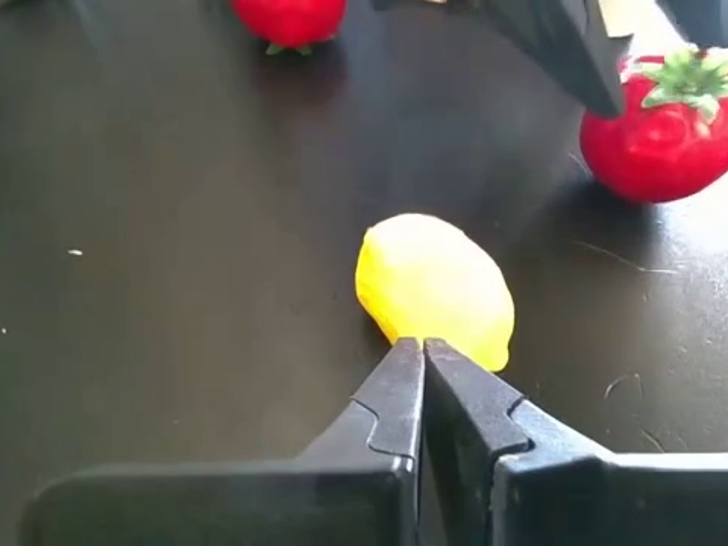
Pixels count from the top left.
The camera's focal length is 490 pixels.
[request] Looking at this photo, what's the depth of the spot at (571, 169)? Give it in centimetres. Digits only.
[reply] 25.6
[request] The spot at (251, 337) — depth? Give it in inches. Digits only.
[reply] 8.1
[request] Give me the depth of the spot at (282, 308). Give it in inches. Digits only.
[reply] 8.4
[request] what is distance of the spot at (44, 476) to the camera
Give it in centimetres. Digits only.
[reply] 17.8
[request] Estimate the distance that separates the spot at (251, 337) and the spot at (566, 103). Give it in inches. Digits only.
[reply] 8.8
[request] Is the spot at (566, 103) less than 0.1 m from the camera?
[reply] nope
